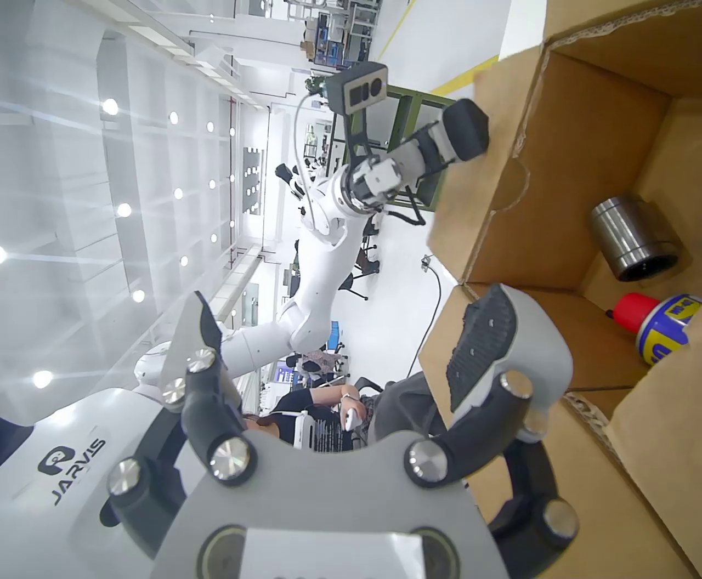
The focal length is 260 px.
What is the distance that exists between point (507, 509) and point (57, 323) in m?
5.259

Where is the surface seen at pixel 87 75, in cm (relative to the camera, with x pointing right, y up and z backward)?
(-355.5, 296.3, -334.9)

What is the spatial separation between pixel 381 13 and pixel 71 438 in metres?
6.148

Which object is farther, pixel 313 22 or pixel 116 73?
pixel 313 22

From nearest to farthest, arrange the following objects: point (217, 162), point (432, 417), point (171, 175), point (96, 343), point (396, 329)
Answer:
point (432, 417) → point (396, 329) → point (96, 343) → point (171, 175) → point (217, 162)

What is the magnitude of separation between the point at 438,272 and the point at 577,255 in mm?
1723

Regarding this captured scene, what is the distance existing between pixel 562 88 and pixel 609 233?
5.69 inches

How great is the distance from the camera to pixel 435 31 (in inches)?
90.34

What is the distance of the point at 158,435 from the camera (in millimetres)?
74

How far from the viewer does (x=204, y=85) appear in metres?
5.322

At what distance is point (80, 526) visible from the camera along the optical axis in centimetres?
21.7

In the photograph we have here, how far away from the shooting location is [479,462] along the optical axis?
0.057 meters

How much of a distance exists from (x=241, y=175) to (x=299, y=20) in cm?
335.5

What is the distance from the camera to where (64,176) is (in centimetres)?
335.5

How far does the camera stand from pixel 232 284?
623.8cm

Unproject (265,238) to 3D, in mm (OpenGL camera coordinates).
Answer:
(-1827, 1092, -6543)

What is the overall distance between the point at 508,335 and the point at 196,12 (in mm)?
6952

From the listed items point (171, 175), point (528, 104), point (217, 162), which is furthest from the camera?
point (217, 162)

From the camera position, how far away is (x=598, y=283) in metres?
0.281

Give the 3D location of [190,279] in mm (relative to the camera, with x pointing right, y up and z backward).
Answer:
(-3218, 53, -5663)

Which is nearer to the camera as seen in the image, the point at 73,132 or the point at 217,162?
the point at 73,132

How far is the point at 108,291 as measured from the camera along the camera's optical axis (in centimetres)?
415.0

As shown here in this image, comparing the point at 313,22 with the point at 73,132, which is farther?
the point at 313,22
